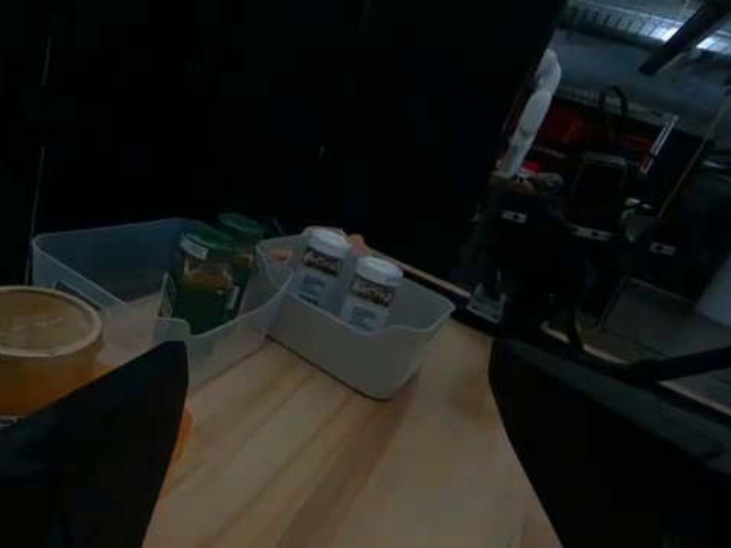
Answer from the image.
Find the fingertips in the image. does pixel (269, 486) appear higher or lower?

lower

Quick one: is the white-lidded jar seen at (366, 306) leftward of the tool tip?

nope

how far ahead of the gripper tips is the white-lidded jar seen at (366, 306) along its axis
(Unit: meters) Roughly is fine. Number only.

0.32

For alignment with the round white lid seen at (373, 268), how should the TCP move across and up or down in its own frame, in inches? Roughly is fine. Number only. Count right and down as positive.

(2, 4)

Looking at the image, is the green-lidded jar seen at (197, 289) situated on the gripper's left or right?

left

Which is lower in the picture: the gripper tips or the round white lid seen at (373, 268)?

the gripper tips

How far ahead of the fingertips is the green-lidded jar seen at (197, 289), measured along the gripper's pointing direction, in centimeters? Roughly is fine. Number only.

26

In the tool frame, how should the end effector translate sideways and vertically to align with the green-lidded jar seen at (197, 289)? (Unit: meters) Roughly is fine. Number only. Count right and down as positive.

(-0.09, 0.08)

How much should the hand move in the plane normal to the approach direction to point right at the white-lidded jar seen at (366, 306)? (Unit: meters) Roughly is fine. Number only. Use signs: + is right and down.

(0.05, 0.12)

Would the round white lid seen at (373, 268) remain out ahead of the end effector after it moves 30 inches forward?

nope

